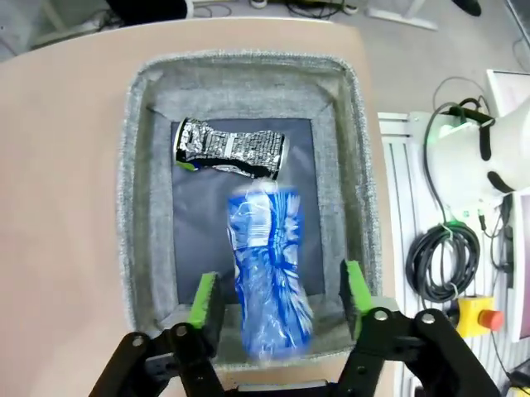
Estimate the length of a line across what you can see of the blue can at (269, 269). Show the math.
True size ≈ 4.1 cm
Edges: (235, 272), (297, 267)
Size in pixels = sqrt((297 - 235)^2 + (272 - 267)^2) = 62 px
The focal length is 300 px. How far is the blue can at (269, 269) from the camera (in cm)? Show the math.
Distance = focal length * true size / size in pixels = 300 * 4.1 / 62 = 19.8 cm
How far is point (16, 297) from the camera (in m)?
0.279
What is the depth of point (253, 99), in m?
0.329
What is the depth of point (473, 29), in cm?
143.9
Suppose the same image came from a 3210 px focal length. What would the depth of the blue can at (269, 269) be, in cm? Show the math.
Distance = focal length * true size / size in pixels = 3210 * 4.1 / 62 = 212.3 cm
